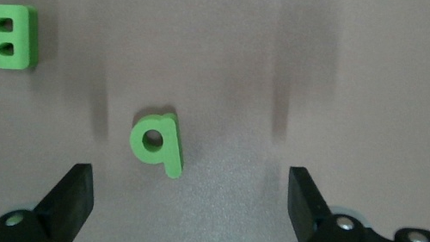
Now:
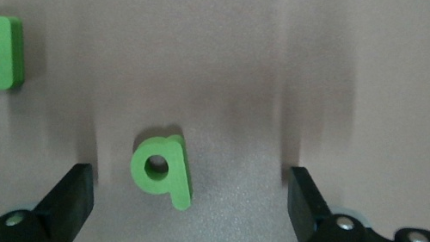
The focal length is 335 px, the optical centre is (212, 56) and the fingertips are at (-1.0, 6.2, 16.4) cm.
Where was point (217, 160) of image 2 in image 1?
[206, 136]
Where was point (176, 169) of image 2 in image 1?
[170, 143]
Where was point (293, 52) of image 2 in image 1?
[277, 43]
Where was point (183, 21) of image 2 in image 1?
[179, 14]
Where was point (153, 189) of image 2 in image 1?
[149, 160]
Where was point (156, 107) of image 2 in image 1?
[154, 88]
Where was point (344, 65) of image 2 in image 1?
[329, 52]
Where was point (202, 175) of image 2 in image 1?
[192, 149]
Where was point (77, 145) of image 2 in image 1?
[83, 120]
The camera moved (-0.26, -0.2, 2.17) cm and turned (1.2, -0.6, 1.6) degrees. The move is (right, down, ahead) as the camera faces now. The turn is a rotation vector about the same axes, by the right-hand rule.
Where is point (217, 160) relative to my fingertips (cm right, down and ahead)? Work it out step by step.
In image 1: (206, 136)
Lens distortion: small
With the camera's turn undone = (206, 136) rotated by (-1.2, 0.6, -1.6) degrees = (212, 144)
Shift in y = 144 - 160 = -16 px
Pixels from centre = 144 - 56 = 88 px
Depth = (focal length · move down - pixels from centre · move ahead) / shift = (335 · (-0.2) - 88 · 2.17) / (-16) = (-67 - 190.96) / (-16) = -257.96 / (-16) = 16.1 cm
Right of the camera = (x - centre x) · depth / focal length = (217 - 212) · 16.1 / 335 = 0.2 cm
Down from the camera = (y - centre y) · depth / focal length = (160 - 56) · 16.1 / 335 = 5.0 cm
From the fingertips = (right, down, depth) - fingertips = (0.2, 5.0, 16.1) - (-1.0, 6.2, 16.4) = (1.2, -1.2, -0.3) cm
Between the fingers? maybe
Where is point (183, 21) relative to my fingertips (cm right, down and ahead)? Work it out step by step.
In image 1: (179, 14)
Lens distortion: small
With the camera's turn undone = (179, 14) rotated by (-1.2, 0.6, -1.6) degrees = (182, 22)
Shift in x = 182 - 183 = -1 px, too small to triangulate
Depth ≈ 14.7 cm
Right of the camera = (x - centre x) · depth / focal length = (183 - 212) · 14.7 / 335 = -1.3 cm
Down from the camera = (y - centre y) · depth / focal length = (21 - 56) · 14.7 / 335 = -1.5 cm
From the fingertips = (right, down, depth) - fingertips = (-1.3, -1.5, 14.7) - (-1.0, 6.2, 16.4) = (-0.3, -7.7, -1.7) cm
Between the fingers? no
